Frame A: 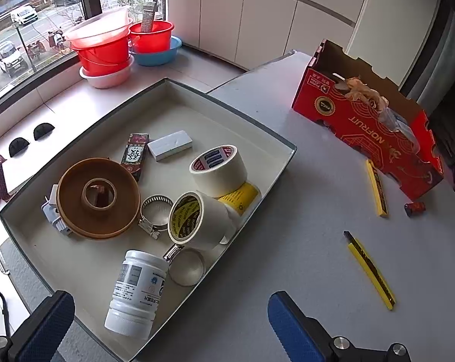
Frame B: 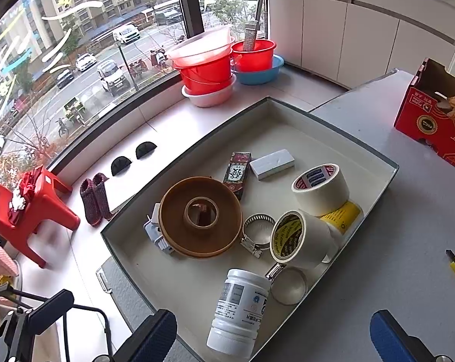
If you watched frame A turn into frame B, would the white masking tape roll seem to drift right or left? right
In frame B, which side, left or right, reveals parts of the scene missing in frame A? left
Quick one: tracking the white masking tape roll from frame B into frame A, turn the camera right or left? left
